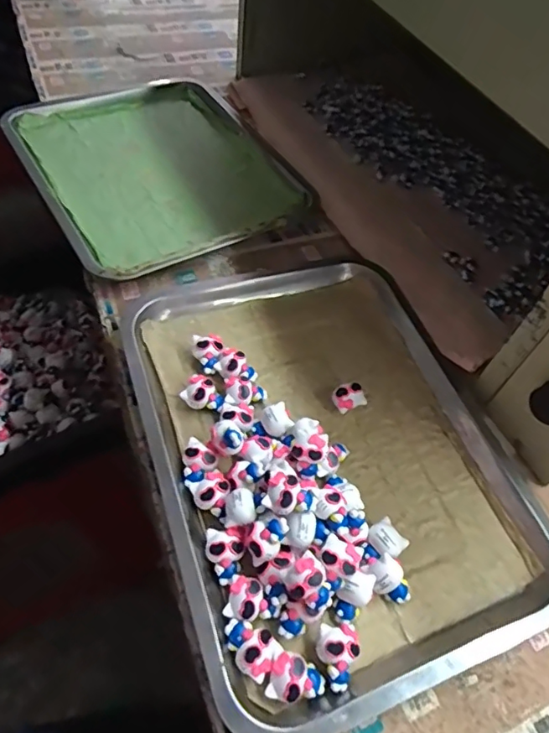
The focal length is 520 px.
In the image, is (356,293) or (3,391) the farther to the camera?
(3,391)

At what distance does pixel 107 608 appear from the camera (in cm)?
96.7

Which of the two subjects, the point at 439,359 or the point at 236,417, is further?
the point at 439,359

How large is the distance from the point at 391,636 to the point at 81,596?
2.515 feet

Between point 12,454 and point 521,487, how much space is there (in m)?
0.492

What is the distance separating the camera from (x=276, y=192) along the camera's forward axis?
0.570 meters

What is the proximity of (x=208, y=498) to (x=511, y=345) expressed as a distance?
259 mm

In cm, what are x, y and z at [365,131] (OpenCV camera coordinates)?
(11.4, -29.6, 64.4)

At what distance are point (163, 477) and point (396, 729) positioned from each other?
0.702 feet

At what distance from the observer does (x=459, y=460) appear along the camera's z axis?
0.422 meters

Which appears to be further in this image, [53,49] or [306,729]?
[53,49]

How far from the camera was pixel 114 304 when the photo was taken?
48.2cm

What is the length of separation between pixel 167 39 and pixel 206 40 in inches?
2.45

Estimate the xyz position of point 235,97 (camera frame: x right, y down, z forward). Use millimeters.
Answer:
(-53, -364, 700)

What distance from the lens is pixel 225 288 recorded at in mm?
485

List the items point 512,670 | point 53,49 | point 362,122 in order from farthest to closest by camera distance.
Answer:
point 53,49 > point 362,122 > point 512,670

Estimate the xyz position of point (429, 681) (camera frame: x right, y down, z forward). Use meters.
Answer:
(0.094, 0.190, 0.319)

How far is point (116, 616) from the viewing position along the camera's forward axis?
973 millimetres

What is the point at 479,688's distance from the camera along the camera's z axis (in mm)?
339

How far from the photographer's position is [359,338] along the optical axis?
0.480 m

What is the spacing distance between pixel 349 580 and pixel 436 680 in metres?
0.075

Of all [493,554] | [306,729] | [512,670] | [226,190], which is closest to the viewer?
[306,729]

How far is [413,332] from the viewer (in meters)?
0.481
